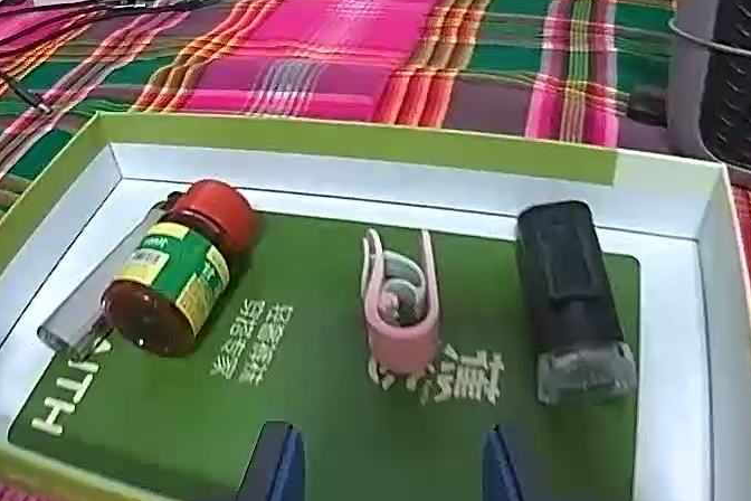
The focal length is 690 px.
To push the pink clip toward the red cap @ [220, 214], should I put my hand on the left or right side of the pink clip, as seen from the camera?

right

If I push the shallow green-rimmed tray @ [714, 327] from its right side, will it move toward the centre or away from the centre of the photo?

toward the centre

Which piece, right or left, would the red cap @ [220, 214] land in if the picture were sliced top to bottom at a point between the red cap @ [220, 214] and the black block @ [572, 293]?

left

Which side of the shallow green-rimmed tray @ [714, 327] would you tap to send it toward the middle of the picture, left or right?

right

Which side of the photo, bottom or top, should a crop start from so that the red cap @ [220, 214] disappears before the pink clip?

top

